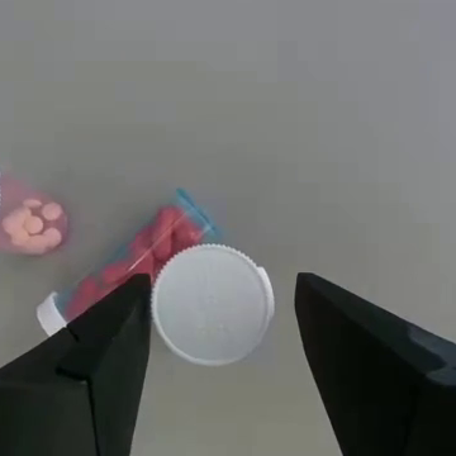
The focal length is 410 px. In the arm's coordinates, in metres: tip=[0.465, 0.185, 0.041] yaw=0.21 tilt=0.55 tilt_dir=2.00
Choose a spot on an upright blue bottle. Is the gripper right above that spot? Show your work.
Upright blue bottle: pixel (210, 302)
Spot straight below the gripper: (234, 296)
Error right in the image ≈ -0.004 m
Error up in the image ≈ -0.001 m
Image right, in the arm's axes = (cos(yaw), sin(yaw)) = (cos(0.21), sin(0.21)) = (0.978, 0.208)
Image up, in the arm's axes = (-sin(yaw), cos(yaw)) = (-0.208, 0.978)
Move = error right × image right + error up × image up = -0.004 × (0.978, 0.208) + (-0.001) × (-0.208, 0.978) = (-0.004, -0.002) m
New position = tip + move = (0.465, 0.185) + (-0.004, -0.002) = (0.461, 0.183) m
Distance to move = √((-0.004)² + (-0.002)²) = 0.004 m
Lined up (within 0.02 m)? 0.004 < 0.02, so yes
